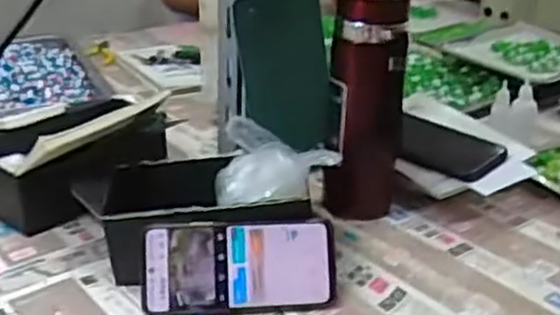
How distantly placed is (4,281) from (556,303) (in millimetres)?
483

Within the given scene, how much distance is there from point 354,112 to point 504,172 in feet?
0.551

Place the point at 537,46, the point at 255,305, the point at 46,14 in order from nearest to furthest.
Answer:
the point at 255,305, the point at 537,46, the point at 46,14

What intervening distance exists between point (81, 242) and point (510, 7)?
998mm

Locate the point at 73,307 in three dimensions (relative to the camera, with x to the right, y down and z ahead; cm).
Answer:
(-17.5, 12.8, 63.1)

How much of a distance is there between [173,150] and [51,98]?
0.194m

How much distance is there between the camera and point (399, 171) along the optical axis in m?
0.730

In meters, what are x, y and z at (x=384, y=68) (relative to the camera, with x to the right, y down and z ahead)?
(0.095, -0.081, 0.658)

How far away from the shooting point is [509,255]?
0.671 metres

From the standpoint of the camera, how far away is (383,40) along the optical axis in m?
0.647

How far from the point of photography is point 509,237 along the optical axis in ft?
2.283

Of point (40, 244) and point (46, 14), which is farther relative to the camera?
point (46, 14)

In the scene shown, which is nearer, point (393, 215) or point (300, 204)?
point (300, 204)

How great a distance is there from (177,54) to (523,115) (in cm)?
51.1

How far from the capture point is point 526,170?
2.371 feet

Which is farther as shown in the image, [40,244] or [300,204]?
[40,244]

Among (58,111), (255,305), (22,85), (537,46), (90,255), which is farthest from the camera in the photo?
(537,46)

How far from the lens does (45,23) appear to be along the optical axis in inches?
89.11

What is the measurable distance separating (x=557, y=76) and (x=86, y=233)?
2.315ft

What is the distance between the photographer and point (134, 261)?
24.50 inches

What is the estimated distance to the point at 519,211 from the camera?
2.471 feet

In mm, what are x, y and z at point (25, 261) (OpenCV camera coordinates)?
(-235, 97, 691)

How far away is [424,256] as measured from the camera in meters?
0.654
